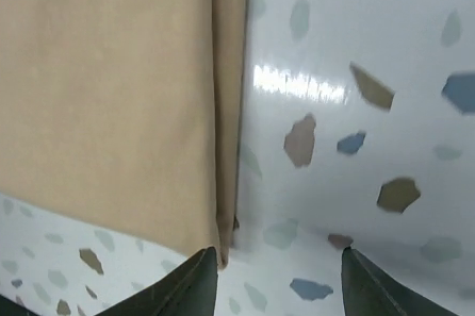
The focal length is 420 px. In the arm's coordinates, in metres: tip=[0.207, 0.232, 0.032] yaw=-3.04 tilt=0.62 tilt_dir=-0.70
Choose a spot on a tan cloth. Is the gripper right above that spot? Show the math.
Tan cloth: pixel (87, 62)
Where the gripper would land: (306, 228)
Offset right in the image: about -0.102 m
Offset up in the image: about 0.060 m
Image right, in the arm's axes = (cos(yaw), sin(yaw)) = (cos(-3.04), sin(-3.04)) = (-0.995, -0.101)
Image up, in the arm's axes = (-sin(yaw), cos(yaw)) = (0.101, -0.995)
Move = offset right * image right + offset up * image up = -0.102 * (-0.995, -0.101) + 0.060 * (0.101, -0.995) = (0.108, -0.049) m
New position = tip + move = (0.207, 0.232) + (0.108, -0.049) = (0.315, 0.183) m
Distance to move = sqrt(0.108^2 + (-0.049)^2) = 0.119 m
Lined up (within 0.02 m)? 0.119 >= 0.02, so no
